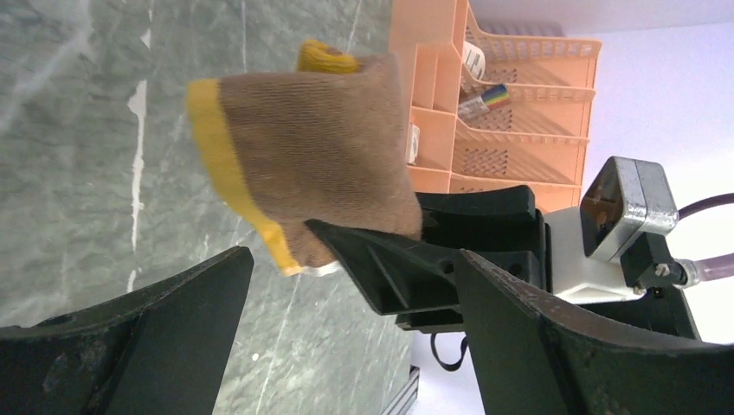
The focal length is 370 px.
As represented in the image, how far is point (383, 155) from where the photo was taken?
17.3 cm

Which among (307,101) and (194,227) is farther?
(194,227)

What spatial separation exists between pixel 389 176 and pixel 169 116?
15.1 centimetres

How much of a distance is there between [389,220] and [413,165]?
34.5cm

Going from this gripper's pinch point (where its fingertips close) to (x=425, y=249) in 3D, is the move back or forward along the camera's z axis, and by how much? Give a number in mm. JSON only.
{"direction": "forward", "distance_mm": 50}

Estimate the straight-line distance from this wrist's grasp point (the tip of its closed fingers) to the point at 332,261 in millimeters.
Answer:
75

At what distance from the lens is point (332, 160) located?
6.61 inches

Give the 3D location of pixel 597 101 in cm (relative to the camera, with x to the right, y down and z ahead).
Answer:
(41.9, -19.6, 66.9)

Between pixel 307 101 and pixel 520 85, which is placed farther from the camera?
pixel 520 85

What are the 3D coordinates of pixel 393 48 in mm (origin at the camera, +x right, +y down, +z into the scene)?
(37, -219, 505)

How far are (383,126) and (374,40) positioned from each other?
35.0 cm

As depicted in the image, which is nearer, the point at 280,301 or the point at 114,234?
the point at 114,234

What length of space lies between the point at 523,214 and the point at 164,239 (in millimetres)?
220

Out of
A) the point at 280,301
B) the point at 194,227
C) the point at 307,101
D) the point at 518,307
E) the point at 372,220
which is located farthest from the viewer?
the point at 280,301

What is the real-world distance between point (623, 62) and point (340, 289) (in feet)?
2.075

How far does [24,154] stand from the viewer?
6.71 inches

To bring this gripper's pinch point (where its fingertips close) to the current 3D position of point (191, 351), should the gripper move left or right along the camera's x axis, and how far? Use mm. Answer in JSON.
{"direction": "left", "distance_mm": 40}

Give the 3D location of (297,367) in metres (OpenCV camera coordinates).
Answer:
(-0.073, 0.167, 0.395)

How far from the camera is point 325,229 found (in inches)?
8.15

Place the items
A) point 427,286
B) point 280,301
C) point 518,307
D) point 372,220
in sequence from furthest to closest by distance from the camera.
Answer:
point 280,301 > point 427,286 > point 372,220 > point 518,307

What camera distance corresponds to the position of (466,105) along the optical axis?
0.647m

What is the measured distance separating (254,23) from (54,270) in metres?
0.214

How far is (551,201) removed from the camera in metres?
0.694

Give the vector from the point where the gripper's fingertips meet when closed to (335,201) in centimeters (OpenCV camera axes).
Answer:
(-0.9, -2.2, 3.0)

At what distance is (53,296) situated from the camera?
18.7cm

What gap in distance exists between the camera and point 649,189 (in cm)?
16.9

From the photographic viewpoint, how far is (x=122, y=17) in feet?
0.661
